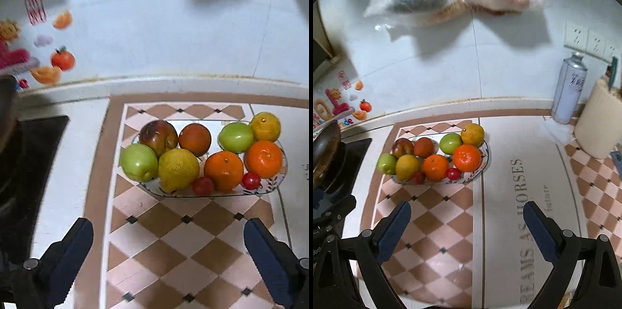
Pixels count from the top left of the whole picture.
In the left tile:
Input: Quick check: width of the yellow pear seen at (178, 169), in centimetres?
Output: roughly 6.1 centimetres
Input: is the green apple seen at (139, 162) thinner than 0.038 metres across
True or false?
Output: false
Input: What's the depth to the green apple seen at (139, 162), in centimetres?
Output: roughly 28.2 centimetres
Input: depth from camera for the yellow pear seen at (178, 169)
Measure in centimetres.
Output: roughly 28.8 centimetres
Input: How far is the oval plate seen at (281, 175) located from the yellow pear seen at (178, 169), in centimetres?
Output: roughly 18.1 centimetres
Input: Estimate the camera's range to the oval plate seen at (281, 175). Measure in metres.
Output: roughly 0.318 metres
